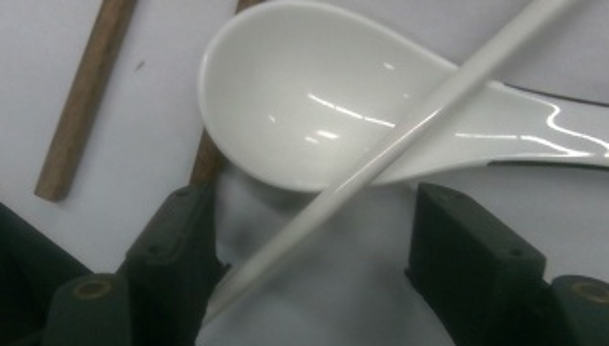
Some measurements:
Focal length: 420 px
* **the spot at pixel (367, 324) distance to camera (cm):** 11.2
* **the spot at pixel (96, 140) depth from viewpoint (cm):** 11.2
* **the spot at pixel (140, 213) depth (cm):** 11.2
